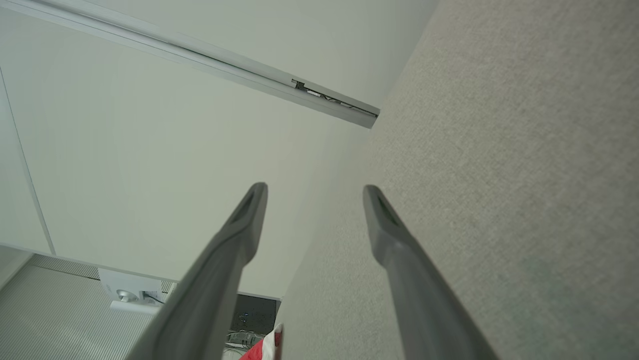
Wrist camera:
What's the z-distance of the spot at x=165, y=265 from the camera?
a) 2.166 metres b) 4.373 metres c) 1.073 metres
c
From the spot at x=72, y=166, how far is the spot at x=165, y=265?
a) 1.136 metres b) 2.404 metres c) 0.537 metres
c
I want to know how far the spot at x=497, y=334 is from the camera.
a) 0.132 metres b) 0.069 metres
a
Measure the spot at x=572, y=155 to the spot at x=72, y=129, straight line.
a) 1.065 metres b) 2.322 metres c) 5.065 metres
a
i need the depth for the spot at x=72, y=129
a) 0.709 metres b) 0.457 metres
a
